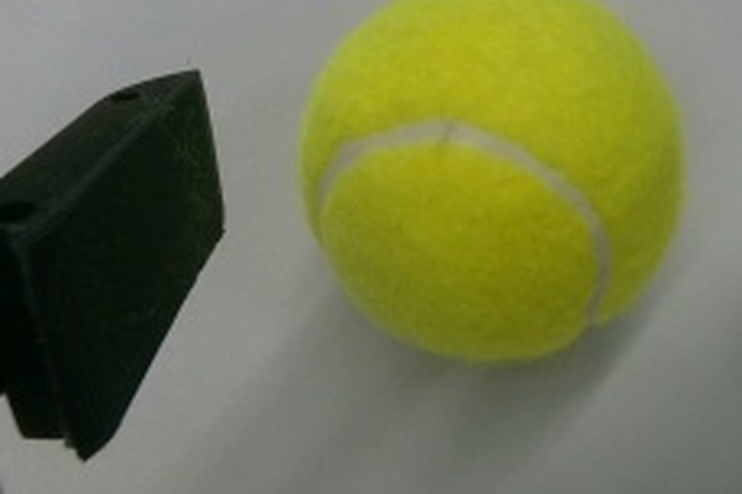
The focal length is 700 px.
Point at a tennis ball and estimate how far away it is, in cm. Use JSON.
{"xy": [491, 150], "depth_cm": 9.5}
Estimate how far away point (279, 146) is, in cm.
16.1
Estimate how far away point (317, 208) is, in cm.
11.0
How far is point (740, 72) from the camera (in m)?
0.168
